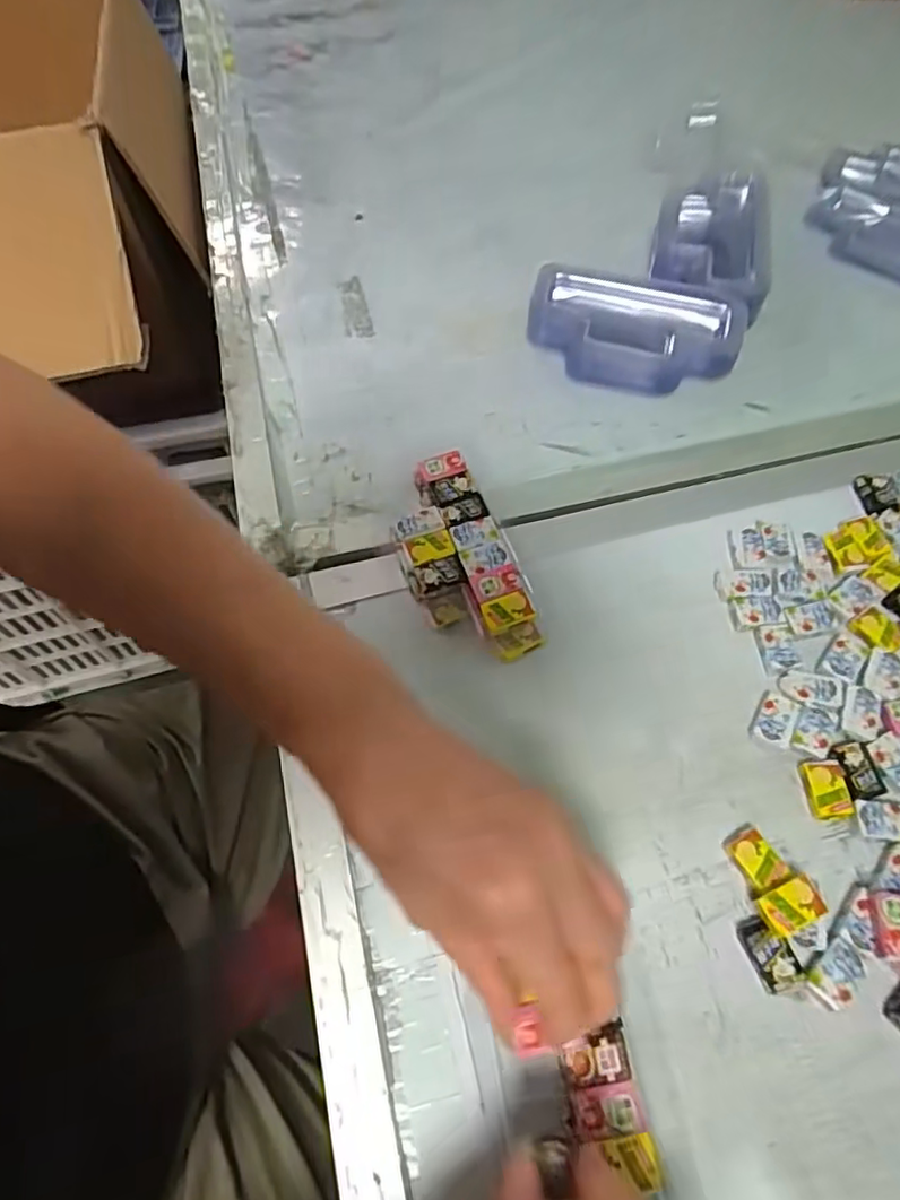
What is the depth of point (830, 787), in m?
0.319
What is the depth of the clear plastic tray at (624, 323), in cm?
45.9
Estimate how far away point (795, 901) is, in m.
0.287
